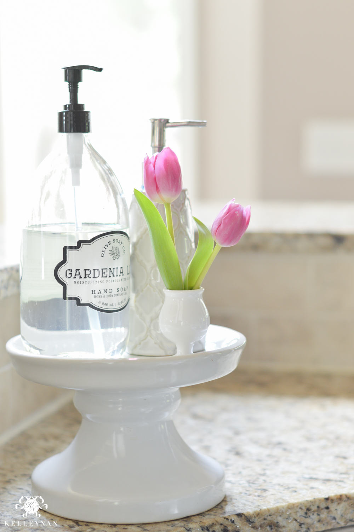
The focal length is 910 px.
The distance from the camera to the black pump nozzle is 31 in.
Straight-line distance, point (124, 265) to the white pedestal cake stand at (129, 433): 6 in.
Measured point to point, the silver metal pump at (161, 130) and the cake stand top plate at (132, 365) are 9 in apart.
The clear glass soap dispenser bottle at (75, 248) sits 30 in from the camera.
The real-world distance between the small white ceramic bud vase at (184, 318) and the black pump nozzle at (74, 108) is approximately 8 in.
